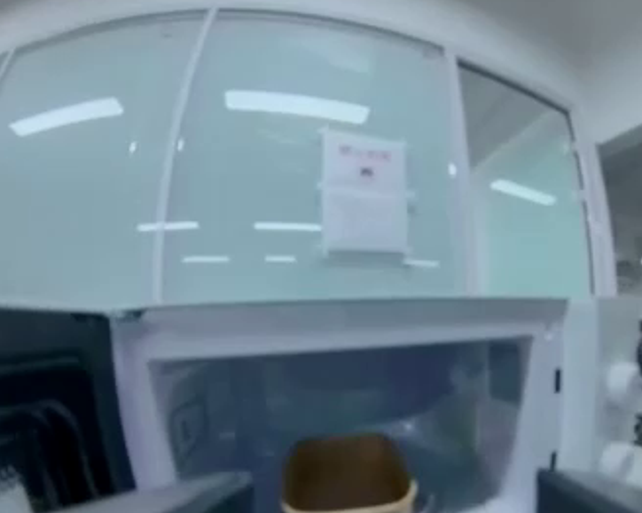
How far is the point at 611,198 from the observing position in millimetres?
3257

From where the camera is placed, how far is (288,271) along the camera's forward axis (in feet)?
3.161

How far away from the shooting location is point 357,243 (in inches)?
39.83

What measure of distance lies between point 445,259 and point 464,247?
100mm

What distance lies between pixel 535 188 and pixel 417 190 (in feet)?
2.843

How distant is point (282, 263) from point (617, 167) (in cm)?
512.0

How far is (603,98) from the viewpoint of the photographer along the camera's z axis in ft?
4.299

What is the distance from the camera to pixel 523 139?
142.5cm

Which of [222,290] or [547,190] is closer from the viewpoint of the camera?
[222,290]

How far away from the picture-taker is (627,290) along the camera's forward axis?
12.224 feet

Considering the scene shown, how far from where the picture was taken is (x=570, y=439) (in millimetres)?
160

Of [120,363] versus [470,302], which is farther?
[470,302]

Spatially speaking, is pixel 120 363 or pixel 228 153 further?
pixel 228 153

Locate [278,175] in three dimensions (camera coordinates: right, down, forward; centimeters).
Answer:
(-14.3, -27.3, 103.3)

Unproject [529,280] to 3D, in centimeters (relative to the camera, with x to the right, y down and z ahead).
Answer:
(117.0, 9.0, 141.5)

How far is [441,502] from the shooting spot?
200mm

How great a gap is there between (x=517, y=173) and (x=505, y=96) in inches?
18.08

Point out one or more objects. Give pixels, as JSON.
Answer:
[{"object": "tan food container", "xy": [347, 496]}]
